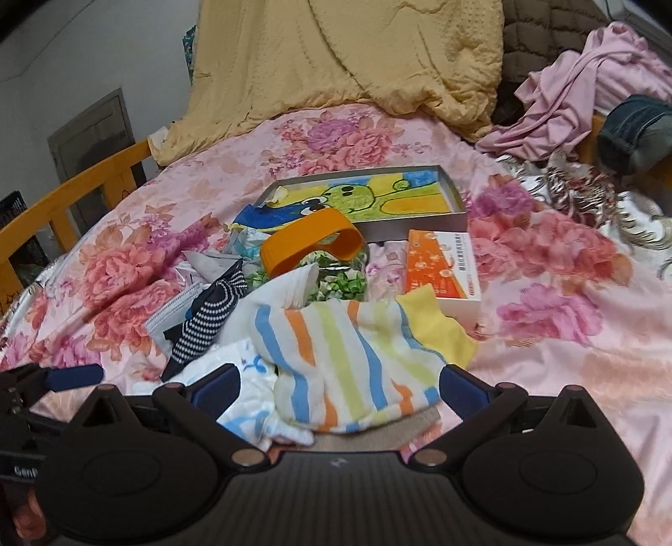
Taking depth into account, the orange box at pixel (443, 269) and the cartoon-print tray at pixel (370, 198) are 30.0 centimeters apart.
From the camera's viewpoint, the closer of the orange box at pixel (443, 269) and the cartoon-print tray at pixel (370, 198) is the orange box.
The range from the camera to the striped cloth at pixel (349, 353) is 22.6 centimeters.
The distance from the camera to pixel (404, 146) is 70.3 centimeters.
Pixel (390, 180) is at a depth of 60.1 centimeters.
Measured from the camera, the closer of pixel (266, 266) and pixel (179, 374) is pixel (179, 374).
